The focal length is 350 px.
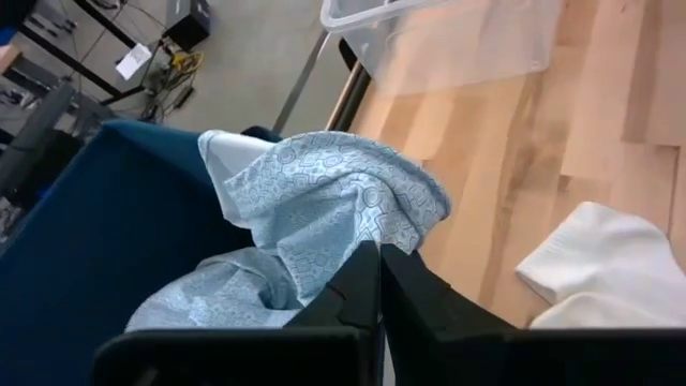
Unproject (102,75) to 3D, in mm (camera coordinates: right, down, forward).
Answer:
(-2064, -1023, 2910)

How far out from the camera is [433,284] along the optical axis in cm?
7.5

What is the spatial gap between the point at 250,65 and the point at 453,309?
8.446 feet

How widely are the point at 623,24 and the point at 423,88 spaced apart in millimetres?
226

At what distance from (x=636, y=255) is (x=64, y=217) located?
45.6 centimetres

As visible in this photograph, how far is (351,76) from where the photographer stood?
521 mm

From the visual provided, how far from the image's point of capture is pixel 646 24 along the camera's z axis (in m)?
0.373

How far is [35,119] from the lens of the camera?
2133mm

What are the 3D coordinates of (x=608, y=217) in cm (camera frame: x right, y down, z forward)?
(22.8, 1.8, 29.8)

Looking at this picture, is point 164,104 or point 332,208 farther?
point 164,104

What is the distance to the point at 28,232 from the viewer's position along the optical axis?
25.4 cm

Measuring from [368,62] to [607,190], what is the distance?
292 millimetres

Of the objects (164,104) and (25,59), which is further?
(164,104)

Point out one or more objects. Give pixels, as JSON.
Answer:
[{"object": "shirt", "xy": [204, 306]}]

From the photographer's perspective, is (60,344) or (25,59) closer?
(60,344)

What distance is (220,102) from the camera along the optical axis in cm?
234.3

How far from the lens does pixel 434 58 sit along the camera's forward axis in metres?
0.410

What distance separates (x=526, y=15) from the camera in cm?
34.2
